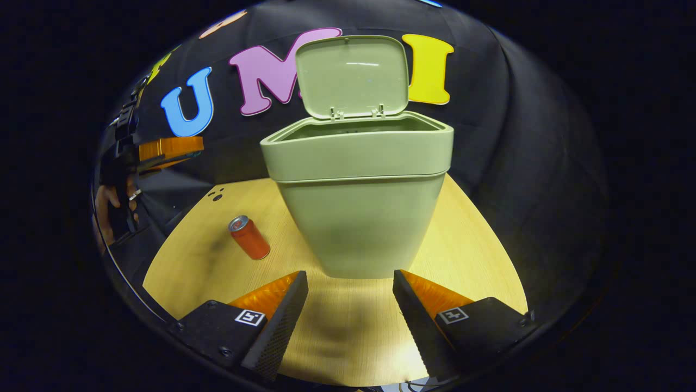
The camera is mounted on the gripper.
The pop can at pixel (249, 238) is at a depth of 31.8 centimeters.
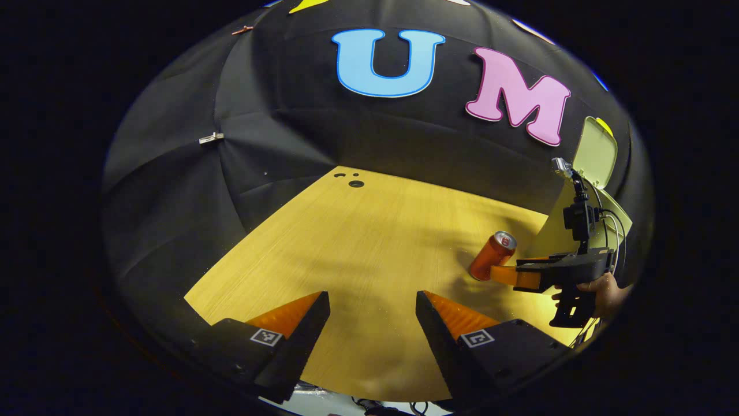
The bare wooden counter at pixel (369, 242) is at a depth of 40.3 centimeters.
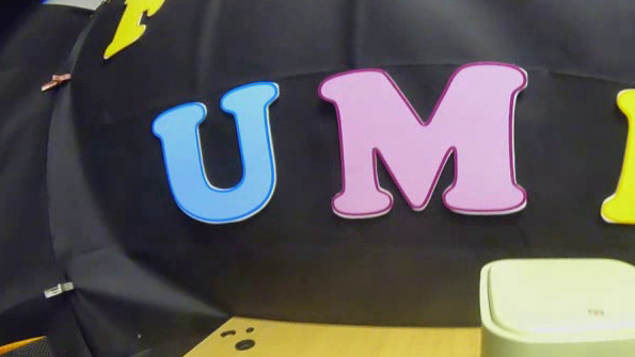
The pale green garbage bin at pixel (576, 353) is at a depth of 16.5 centimeters.
